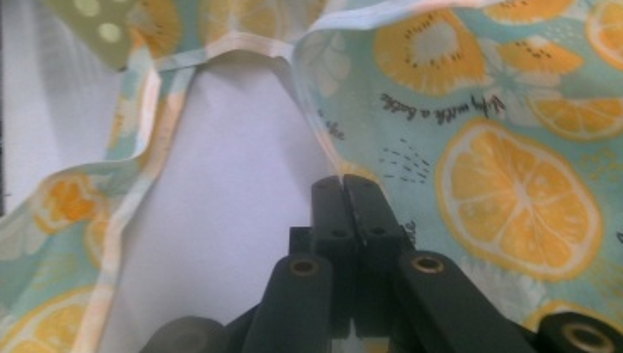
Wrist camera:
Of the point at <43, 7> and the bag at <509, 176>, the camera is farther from the point at <43, 7>.
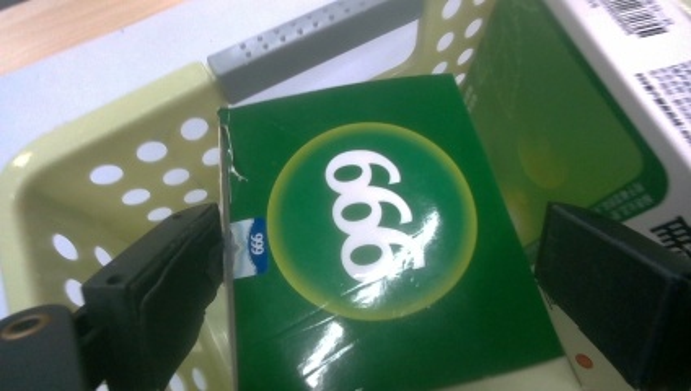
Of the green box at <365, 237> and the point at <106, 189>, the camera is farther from the point at <106, 189>.
